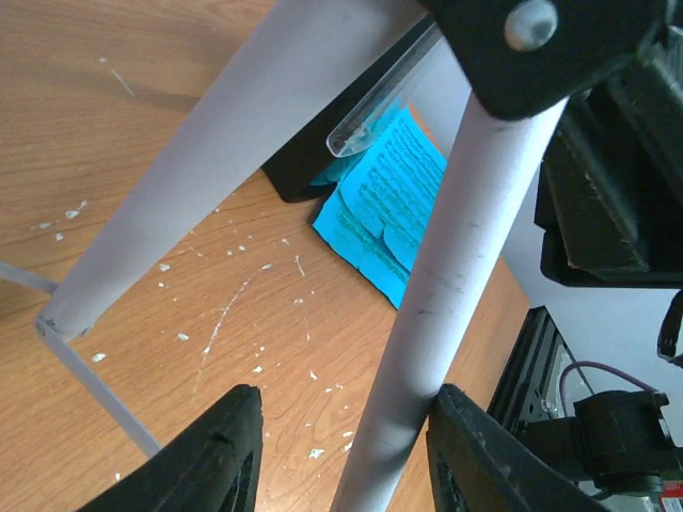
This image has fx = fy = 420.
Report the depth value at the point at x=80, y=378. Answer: 8.2in
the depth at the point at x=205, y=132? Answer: 3.6in
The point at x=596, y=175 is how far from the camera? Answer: 3.8in
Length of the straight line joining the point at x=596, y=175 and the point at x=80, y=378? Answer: 9.2in
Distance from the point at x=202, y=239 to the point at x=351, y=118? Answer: 5.7in
